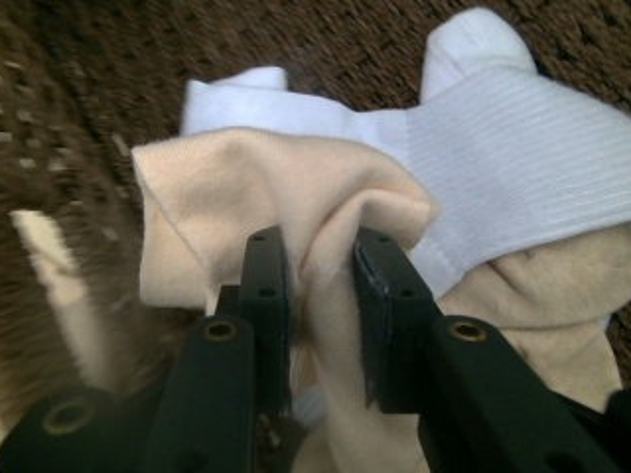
What's the distance to the beige sock at x=257, y=186 from the camera position? (in centimeters)
Roughly 12.2 cm.
Where along the depth axis is the white ribbed sock at x=543, y=156, counting from the camera? (in centimeters)
Roughly 15.3 cm.
Find the depth of the point at x=541, y=93. (in centimeters)
Roughly 15.8 cm.
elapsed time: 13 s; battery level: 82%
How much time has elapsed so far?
The elapsed time is 13 s.
Is the distance from the camera to the point at x=127, y=160 smaller than the distance from the camera to the point at x=188, y=383? Write 1 for yes and 0 for no.
0
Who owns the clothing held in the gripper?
I can't tell from the photo who owns it.
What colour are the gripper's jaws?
Black.
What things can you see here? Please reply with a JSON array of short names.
["black gripper jaws", "beige fabric", "white ribbed fabric", "brown woven surface"]
